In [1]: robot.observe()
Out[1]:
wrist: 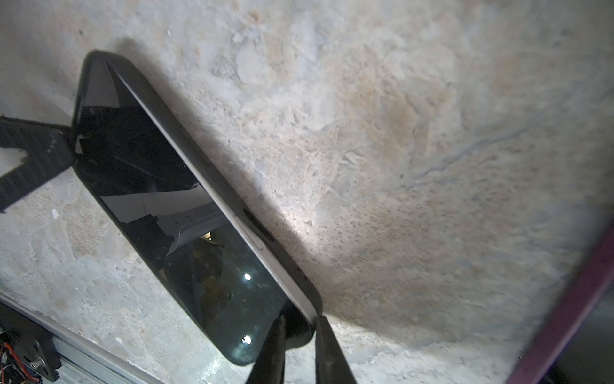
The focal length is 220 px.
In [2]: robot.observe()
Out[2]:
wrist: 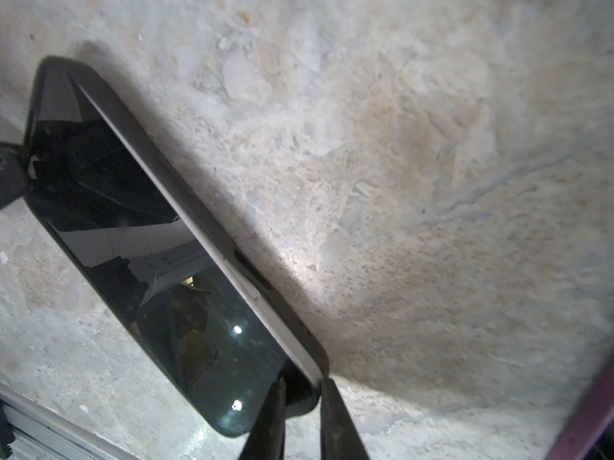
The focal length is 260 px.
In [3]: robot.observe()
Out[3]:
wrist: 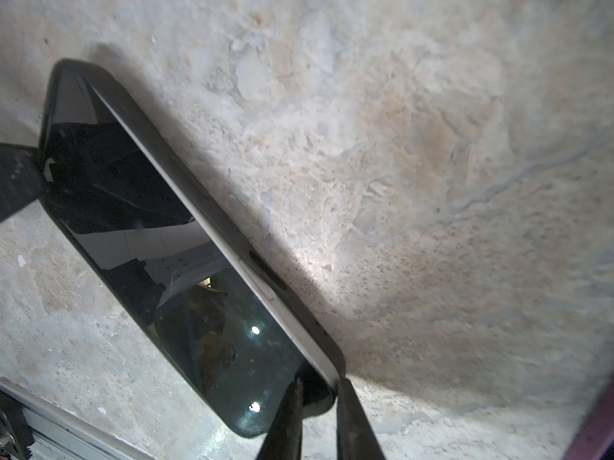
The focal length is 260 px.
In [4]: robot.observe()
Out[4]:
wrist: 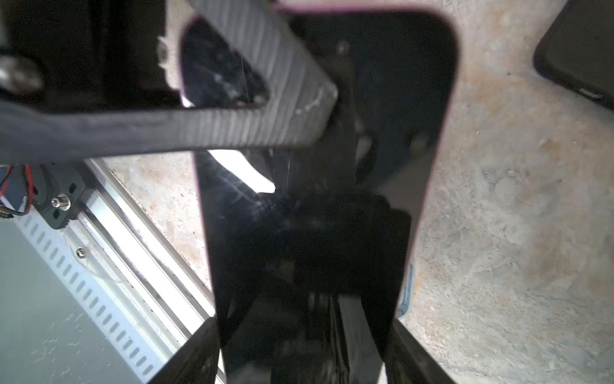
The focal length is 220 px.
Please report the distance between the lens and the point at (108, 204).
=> approx. 21.3cm
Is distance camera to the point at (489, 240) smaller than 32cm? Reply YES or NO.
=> YES
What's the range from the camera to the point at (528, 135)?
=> approx. 13.5cm
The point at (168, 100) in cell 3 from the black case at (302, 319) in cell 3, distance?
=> approx. 8.9cm
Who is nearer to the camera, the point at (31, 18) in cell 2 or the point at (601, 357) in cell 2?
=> the point at (601, 357) in cell 2
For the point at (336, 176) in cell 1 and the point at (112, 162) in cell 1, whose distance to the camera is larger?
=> the point at (112, 162) in cell 1
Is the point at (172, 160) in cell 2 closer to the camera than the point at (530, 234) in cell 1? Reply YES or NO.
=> NO
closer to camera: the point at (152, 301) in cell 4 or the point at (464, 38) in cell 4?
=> the point at (464, 38) in cell 4
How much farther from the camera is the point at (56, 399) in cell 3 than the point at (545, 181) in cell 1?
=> 14.3cm
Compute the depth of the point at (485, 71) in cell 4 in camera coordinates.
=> approx. 13.5cm
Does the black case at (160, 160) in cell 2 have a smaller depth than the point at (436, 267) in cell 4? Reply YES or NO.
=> YES
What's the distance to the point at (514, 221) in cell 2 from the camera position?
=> approx. 7.2cm
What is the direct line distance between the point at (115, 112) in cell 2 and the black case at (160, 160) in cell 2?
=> approx. 2.0cm
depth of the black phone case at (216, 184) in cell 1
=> approx. 9.3cm
